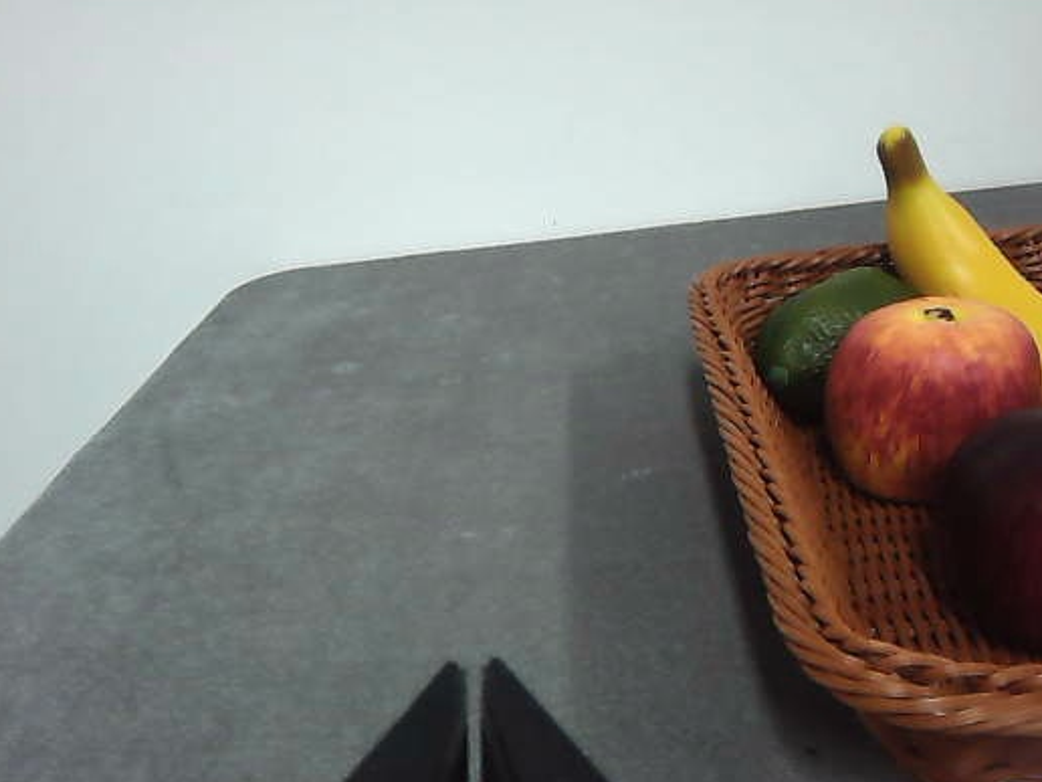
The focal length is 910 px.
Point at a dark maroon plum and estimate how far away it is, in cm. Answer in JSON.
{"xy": [1030, 530], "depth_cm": 24.8}
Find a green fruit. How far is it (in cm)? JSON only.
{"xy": [828, 332], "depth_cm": 37.0}
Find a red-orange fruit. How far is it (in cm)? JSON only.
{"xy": [925, 393], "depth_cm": 30.7}
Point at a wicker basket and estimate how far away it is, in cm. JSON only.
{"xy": [804, 568], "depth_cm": 23.9}
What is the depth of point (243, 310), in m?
0.706
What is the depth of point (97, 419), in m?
0.822
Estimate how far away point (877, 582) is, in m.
0.305
